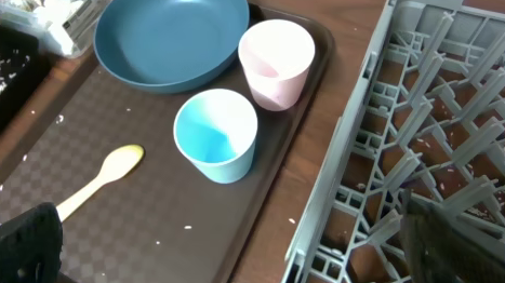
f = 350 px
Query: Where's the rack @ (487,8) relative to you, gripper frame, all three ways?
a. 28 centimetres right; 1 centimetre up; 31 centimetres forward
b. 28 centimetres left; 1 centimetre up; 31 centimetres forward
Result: a.
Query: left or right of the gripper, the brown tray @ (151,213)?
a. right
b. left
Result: b.
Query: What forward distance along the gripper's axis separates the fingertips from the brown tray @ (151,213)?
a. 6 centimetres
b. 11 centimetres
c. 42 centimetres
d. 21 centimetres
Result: d.
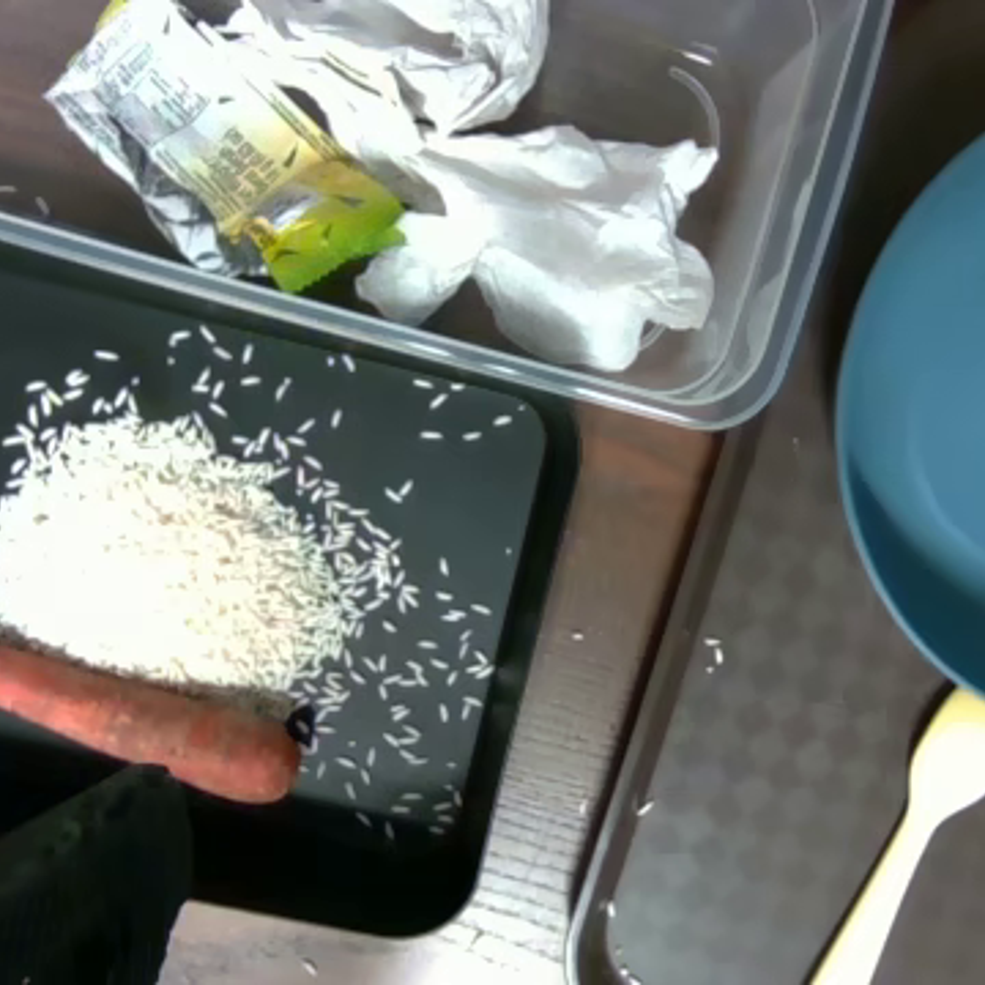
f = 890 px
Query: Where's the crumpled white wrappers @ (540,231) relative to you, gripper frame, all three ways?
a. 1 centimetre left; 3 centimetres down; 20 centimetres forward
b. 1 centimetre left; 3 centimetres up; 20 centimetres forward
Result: b.
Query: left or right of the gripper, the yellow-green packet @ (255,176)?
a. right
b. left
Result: b.
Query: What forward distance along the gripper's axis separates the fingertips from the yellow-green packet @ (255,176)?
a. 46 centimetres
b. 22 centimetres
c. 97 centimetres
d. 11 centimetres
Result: b.
